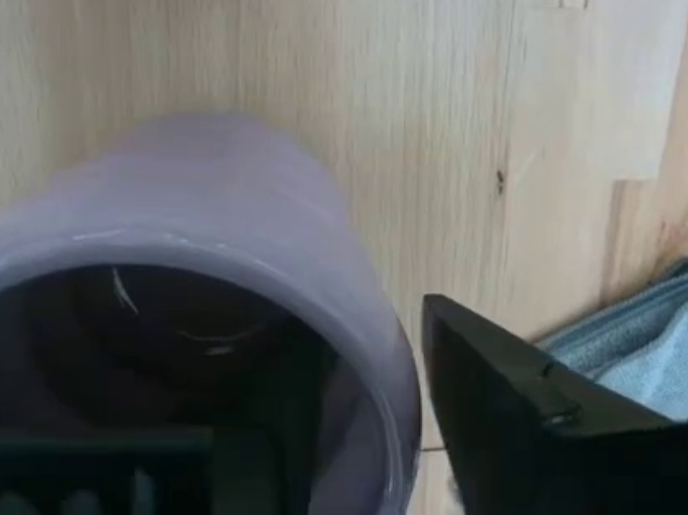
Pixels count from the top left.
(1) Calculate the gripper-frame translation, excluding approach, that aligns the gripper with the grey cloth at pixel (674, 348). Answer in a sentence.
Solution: Move 15.0 cm right and 8.2 cm down to align with the grey cloth.
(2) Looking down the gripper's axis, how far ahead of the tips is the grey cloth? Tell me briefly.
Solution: Still 10.8 cm.
